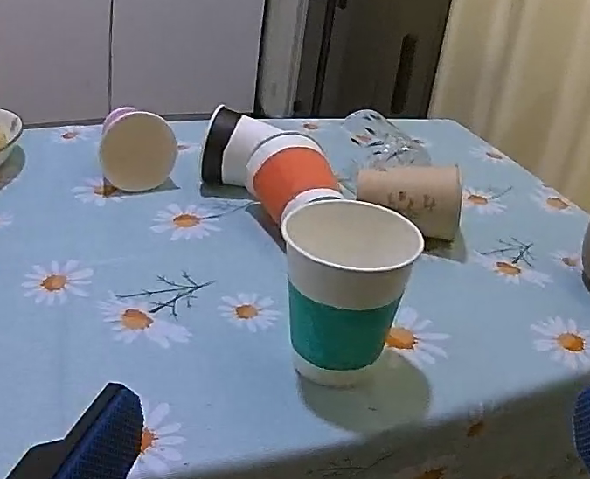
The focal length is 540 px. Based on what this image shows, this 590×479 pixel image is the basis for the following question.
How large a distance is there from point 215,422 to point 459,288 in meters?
0.23

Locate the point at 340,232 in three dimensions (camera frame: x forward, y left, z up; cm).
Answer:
(31.3, -2.6, 0.4)

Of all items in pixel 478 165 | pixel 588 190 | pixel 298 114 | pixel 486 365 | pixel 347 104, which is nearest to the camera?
pixel 486 365

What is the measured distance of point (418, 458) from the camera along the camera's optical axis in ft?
0.99

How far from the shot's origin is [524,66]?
1.20 meters

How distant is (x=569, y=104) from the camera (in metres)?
1.12

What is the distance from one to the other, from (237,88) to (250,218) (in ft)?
4.70

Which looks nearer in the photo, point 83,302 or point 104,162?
point 83,302

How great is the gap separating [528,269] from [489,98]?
1026 mm

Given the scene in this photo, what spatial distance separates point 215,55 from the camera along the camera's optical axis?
1.72 metres

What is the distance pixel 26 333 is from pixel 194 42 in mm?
1532

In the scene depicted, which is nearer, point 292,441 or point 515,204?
point 292,441

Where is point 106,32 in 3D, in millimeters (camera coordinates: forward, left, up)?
(1555, 612, 645)

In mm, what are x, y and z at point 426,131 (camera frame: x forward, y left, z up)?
(737, -184, 153)

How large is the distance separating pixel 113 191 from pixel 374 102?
1.05 metres

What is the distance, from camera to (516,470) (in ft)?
1.23

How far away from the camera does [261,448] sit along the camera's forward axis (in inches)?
10.48

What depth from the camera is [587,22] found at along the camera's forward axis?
1025mm

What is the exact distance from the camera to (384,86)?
1.40 metres

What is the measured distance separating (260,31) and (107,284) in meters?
1.53

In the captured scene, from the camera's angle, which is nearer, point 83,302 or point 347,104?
point 83,302

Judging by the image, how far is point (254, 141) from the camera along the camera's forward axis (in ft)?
1.57

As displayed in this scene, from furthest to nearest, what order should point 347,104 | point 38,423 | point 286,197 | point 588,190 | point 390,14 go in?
point 347,104, point 390,14, point 588,190, point 286,197, point 38,423
